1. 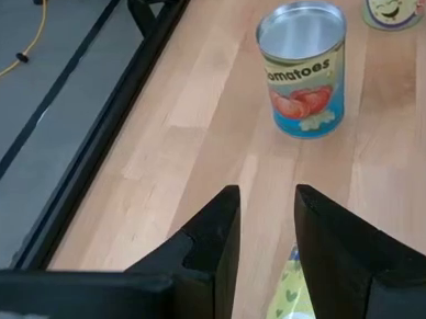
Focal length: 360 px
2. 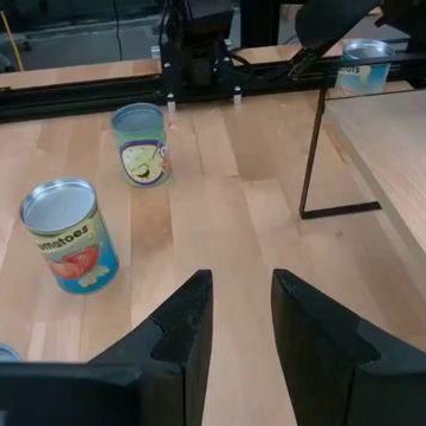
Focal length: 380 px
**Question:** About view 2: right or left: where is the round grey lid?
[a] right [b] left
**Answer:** b

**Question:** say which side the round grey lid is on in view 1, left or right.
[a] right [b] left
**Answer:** a

